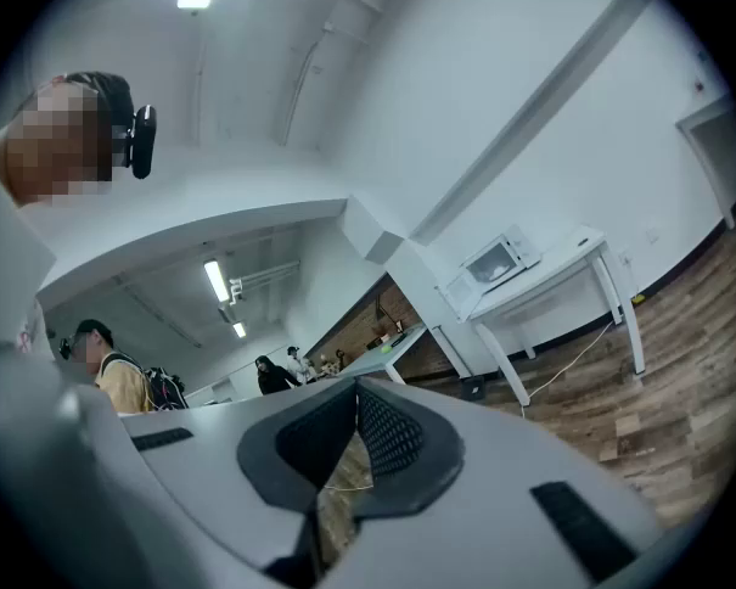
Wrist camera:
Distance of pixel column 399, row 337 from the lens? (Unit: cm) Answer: Around 185.4 centimeters.
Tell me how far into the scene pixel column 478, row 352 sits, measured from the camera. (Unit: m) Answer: About 1.446 meters.
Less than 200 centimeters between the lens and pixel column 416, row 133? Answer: Yes.
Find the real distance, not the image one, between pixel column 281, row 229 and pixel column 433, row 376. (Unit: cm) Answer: It comes to 317.2 centimeters.
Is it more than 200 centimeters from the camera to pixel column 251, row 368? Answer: Yes.
